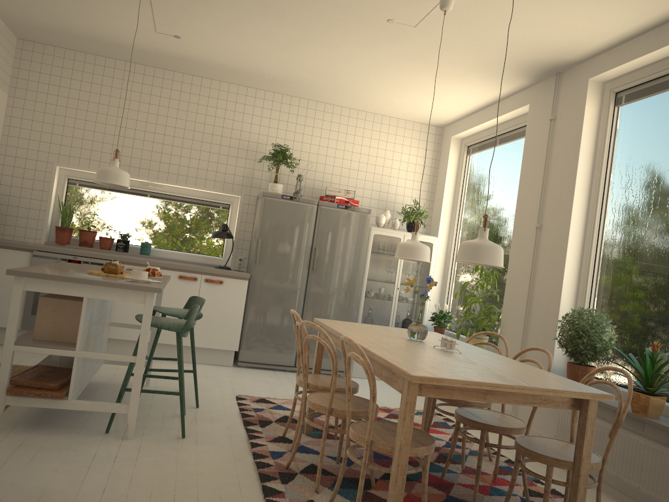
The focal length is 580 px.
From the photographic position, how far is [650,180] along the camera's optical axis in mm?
3774

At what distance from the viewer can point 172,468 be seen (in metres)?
2.91

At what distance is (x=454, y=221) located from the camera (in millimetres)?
6466

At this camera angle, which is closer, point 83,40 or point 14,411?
point 14,411

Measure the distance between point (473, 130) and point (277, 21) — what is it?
261 cm

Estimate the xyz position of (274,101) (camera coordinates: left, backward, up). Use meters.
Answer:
(0.66, -6.29, 1.57)

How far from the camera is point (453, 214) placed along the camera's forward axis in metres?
6.52

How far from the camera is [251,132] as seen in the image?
623 cm

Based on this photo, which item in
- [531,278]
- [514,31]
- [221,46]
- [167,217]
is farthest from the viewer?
[167,217]

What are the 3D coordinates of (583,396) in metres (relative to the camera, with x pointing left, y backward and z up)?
(-1.00, -2.34, -0.60)

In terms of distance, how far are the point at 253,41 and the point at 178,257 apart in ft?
8.07

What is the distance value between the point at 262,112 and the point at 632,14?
148 inches

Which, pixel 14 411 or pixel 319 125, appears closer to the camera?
pixel 14 411

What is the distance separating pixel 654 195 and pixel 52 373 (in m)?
3.88

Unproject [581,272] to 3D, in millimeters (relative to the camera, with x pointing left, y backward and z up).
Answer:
(-1813, -4247, -187)

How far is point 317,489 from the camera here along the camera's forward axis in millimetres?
2815

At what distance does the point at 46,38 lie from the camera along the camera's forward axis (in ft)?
18.2

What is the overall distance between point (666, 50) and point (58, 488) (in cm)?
414

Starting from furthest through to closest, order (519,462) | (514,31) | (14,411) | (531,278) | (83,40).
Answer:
(83,40) > (531,278) > (514,31) > (14,411) > (519,462)

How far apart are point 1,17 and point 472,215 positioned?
484cm

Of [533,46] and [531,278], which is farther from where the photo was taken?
[531,278]

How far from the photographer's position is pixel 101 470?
2.77m

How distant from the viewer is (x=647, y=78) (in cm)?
390
